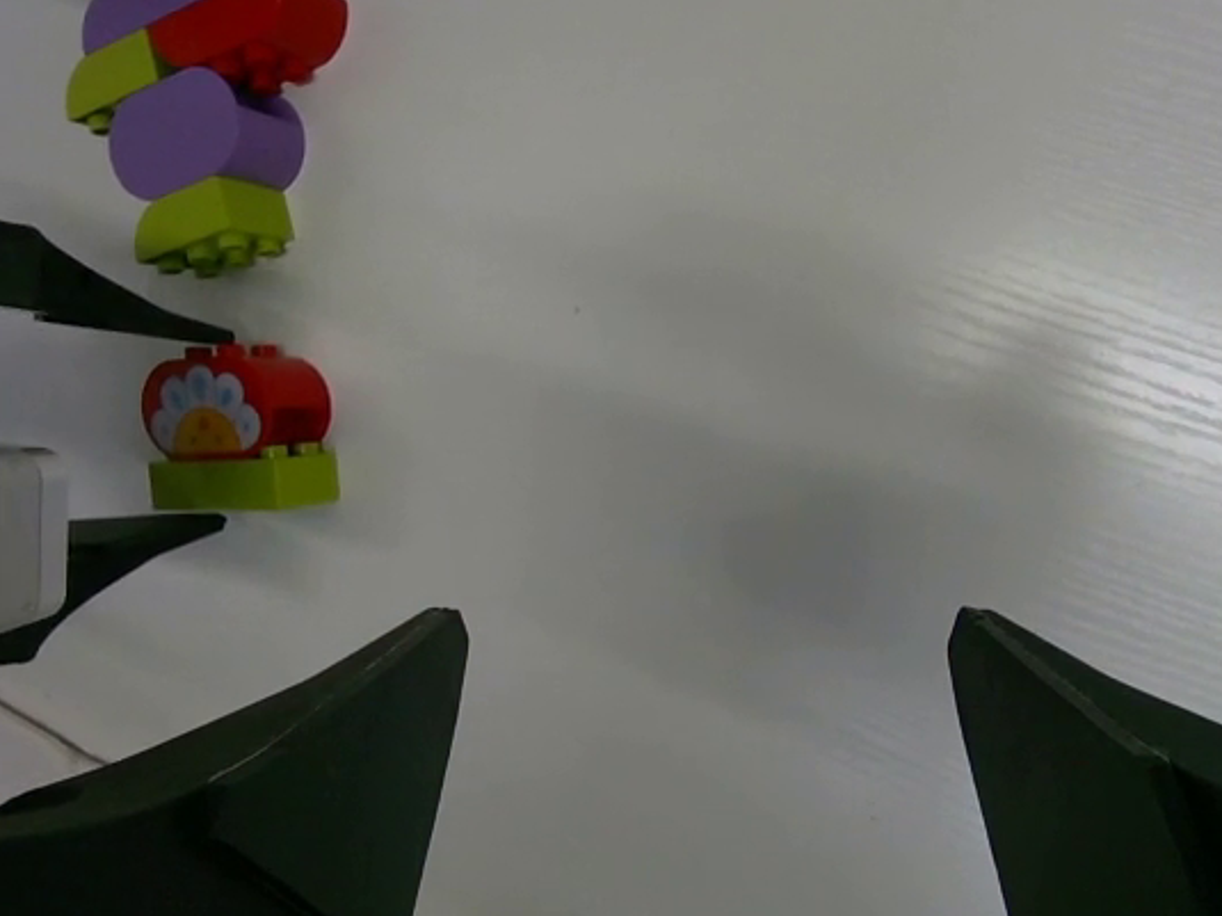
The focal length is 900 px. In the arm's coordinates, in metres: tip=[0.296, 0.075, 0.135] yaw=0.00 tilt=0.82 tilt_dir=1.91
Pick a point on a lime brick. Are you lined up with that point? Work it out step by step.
Lime brick: at (119, 69)
Where the gripper would land if lowered straight down: (863, 522)
Gap right in the picture ≈ -0.266 m
Gap up in the picture ≈ 0.160 m
Picture right, in the arm's axes = (cos(yaw), sin(yaw)) = (cos(0.00), sin(0.00)) = (1.000, 0.000)
Picture up, in the arm's axes = (-sin(yaw), cos(yaw)) = (0.000, 1.000)
Move = gap right · picture right + gap up · picture up = -0.266 · (1.000, 0.000) + 0.160 · (0.000, 1.000) = (-0.266, 0.160) m
New position = tip + move = (0.296, 0.075) + (-0.266, 0.160) = (0.030, 0.235) m
Distance to move = √((-0.266)² + 0.160²) = 0.310 m
Lined up (within 0.02 m)? 0.310 ≥ 0.02, so no
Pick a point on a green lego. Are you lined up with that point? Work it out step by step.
Green lego: at (277, 480)
Where the gripper would land if lowered straight down: (863, 522)
Gap right in the picture ≈ -0.210 m
Gap up in the picture ≈ 0.011 m
Picture right, in the arm's axes = (cos(yaw), sin(yaw)) = (cos(0.00), sin(0.00)) = (1.000, 0.000)
Picture up, in the arm's axes = (-sin(yaw), cos(yaw)) = (0.000, 1.000)
Move = gap right · picture right + gap up · picture up = -0.210 · (1.000, 0.000) + 0.011 · (0.000, 1.000) = (-0.210, 0.011) m
New position = tip + move = (0.296, 0.075) + (-0.210, 0.011) = (0.086, 0.086) m
Distance to move = √((-0.210)² + 0.011²) = 0.210 m
Lined up (within 0.02 m)? 0.210 ≥ 0.02, so no
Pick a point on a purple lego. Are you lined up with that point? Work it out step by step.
Purple lego: at (186, 131)
Where the gripper would land if lowered straight down: (863, 522)
Gap right in the picture ≈ -0.237 m
Gap up in the picture ≈ 0.136 m
Picture right, in the arm's axes = (cos(yaw), sin(yaw)) = (cos(0.00), sin(0.00)) = (1.000, 0.000)
Picture up, in the arm's axes = (-sin(yaw), cos(yaw)) = (0.000, 1.000)
Move = gap right · picture right + gap up · picture up = -0.237 · (1.000, 0.000) + 0.136 · (0.000, 1.000) = (-0.237, 0.136) m
New position = tip + move = (0.296, 0.075) + (-0.237, 0.136) = (0.059, 0.211) m
Distance to move = √((-0.237)² + 0.136²) = 0.273 m
Lined up (within 0.02 m)? 0.273 ≥ 0.02, so no
